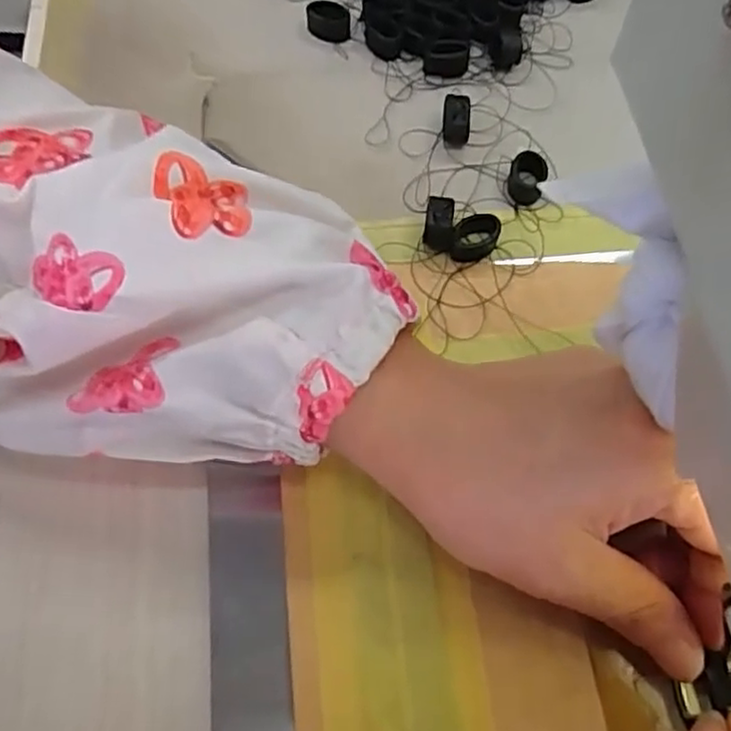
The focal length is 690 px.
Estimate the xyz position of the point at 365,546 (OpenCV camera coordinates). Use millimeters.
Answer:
(0, 55, 209)

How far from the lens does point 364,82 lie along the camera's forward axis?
0.986ft

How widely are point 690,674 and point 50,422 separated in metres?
0.19

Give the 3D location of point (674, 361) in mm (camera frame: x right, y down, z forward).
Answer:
(72, -1, 157)

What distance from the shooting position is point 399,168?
28.3 cm

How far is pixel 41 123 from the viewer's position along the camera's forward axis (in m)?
0.20

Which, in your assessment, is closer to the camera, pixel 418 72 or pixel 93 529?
pixel 93 529

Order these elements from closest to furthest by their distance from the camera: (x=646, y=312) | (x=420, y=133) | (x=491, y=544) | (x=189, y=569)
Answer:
(x=646, y=312) → (x=491, y=544) → (x=189, y=569) → (x=420, y=133)

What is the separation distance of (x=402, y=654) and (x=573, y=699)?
0.164 ft

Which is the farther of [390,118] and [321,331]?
[390,118]

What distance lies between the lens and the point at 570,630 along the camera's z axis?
203mm

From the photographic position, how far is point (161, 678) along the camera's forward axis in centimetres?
19.3

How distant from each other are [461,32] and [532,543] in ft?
0.80

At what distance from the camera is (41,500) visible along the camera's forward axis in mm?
222

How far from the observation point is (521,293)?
0.842 ft

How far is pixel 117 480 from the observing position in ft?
0.74

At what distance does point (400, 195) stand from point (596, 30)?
0.466 ft

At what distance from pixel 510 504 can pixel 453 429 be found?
2.4cm

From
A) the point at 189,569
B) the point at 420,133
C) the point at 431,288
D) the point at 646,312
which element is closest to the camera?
the point at 646,312

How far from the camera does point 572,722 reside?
0.618ft

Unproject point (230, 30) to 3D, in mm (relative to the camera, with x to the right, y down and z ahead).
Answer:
(-60, -150, 317)

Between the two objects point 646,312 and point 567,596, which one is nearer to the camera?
point 646,312

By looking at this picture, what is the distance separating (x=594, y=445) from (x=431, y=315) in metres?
0.10
